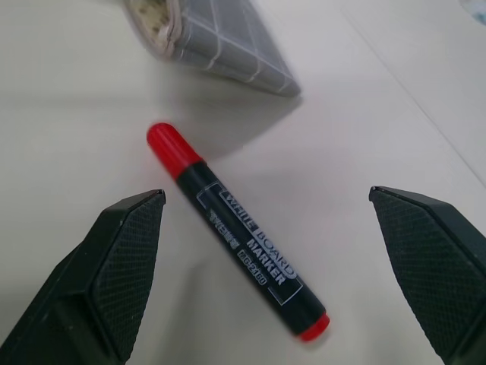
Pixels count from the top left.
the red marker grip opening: 1.7 centimetres
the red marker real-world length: 12.3 centimetres
